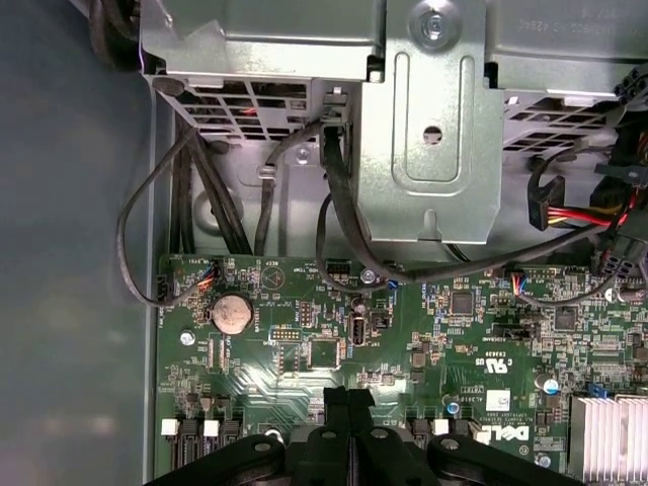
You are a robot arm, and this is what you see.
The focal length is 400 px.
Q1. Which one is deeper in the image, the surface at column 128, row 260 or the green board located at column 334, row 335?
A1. The green board located at column 334, row 335

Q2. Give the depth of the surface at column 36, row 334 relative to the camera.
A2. 12.2 cm

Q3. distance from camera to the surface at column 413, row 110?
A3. 13.1 cm

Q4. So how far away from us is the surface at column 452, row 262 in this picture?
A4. 21.4 cm

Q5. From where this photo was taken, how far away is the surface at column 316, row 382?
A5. 21.4 cm

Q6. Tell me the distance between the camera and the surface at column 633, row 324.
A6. 22.0 cm

